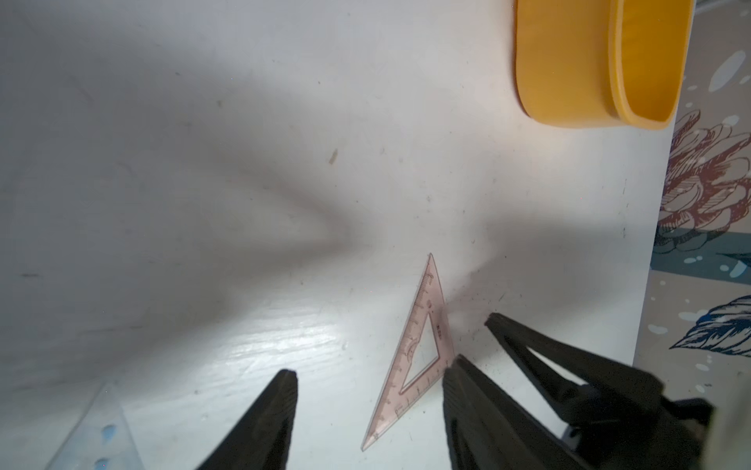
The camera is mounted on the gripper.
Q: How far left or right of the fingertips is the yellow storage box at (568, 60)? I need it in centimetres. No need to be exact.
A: right: 12
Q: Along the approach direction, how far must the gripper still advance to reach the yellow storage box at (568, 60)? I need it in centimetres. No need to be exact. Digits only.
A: 13
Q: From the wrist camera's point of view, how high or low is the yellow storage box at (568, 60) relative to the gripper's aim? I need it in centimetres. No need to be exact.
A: up: 10
